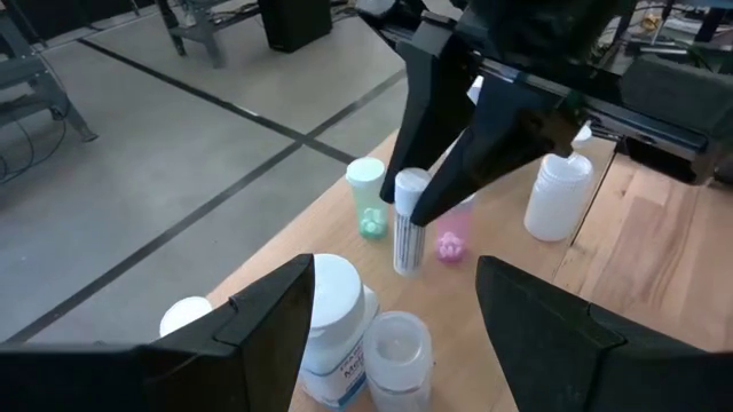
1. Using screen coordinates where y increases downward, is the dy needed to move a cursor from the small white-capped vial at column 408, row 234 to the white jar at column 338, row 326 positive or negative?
Positive
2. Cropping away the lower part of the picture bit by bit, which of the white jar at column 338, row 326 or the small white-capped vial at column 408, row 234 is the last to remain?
The small white-capped vial
